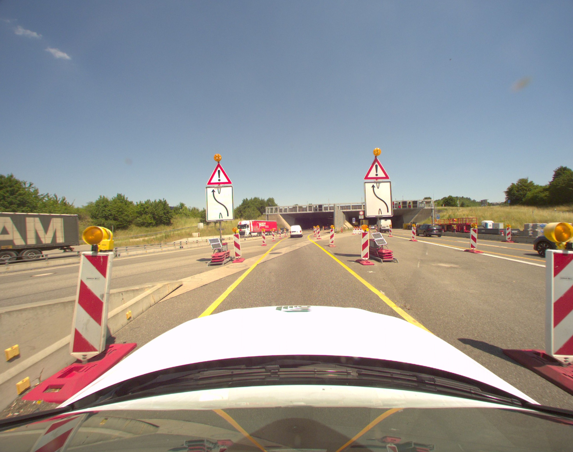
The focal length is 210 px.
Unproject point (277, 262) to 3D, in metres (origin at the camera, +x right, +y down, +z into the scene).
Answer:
(-0.52, 1.55, 8.96)

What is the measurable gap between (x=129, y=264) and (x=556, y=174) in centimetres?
9508

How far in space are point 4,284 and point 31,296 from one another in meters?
4.76

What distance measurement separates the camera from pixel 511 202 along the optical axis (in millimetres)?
69303

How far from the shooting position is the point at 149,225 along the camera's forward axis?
56.2m

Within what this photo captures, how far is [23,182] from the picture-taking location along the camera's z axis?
110 feet

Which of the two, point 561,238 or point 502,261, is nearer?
point 502,261

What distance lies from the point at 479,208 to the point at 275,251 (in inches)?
3054

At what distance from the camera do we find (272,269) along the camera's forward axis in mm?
7464

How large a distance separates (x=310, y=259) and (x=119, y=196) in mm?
58730

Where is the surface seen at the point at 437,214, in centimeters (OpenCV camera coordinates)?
(4289, -287, 6254)

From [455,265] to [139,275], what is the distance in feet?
36.9

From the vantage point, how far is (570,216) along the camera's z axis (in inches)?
1244

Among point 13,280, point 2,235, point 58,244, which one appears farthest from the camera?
point 58,244

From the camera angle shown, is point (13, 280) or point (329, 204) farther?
point (329, 204)

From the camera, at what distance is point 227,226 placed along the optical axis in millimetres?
61840

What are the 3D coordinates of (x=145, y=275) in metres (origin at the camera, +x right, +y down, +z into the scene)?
(-5.08, 1.78, 7.52)

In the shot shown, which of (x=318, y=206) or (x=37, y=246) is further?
(x=318, y=206)

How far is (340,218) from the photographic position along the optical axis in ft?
188

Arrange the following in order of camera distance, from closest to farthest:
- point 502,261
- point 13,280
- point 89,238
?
1. point 502,261
2. point 13,280
3. point 89,238

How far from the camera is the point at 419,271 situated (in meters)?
6.88

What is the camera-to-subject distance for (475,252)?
11.0 m

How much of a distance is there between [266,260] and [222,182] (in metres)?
4.13
